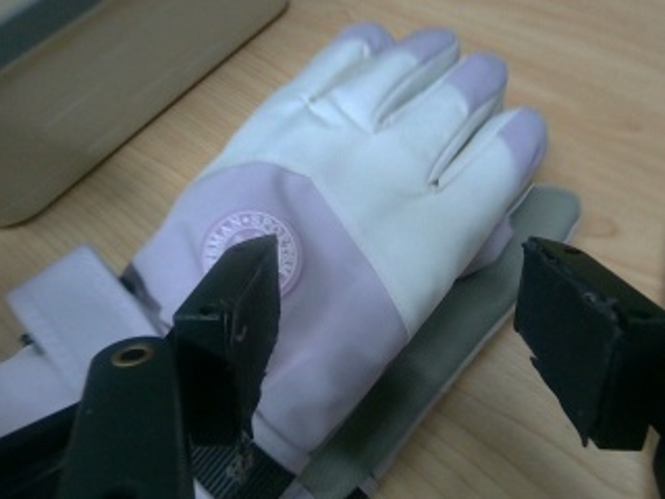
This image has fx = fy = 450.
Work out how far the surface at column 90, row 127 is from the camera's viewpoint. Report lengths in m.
0.251 m.
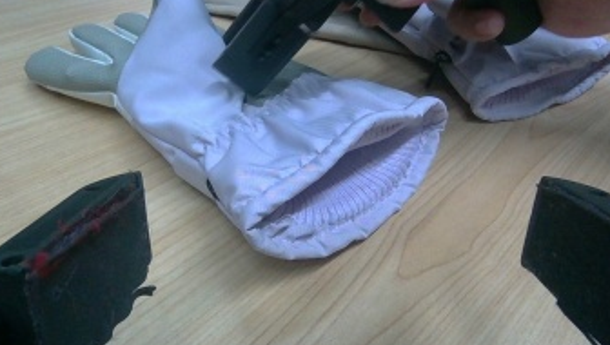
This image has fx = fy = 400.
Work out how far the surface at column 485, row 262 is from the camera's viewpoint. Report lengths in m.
0.155 m.
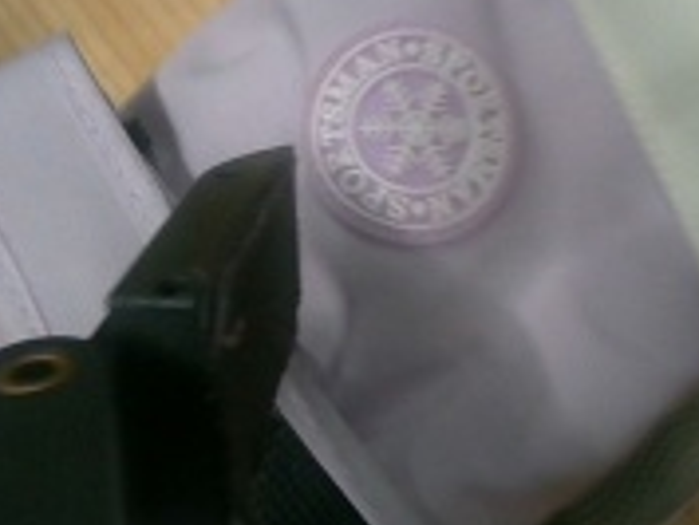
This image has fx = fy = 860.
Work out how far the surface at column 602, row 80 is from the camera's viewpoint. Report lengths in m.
0.115 m.
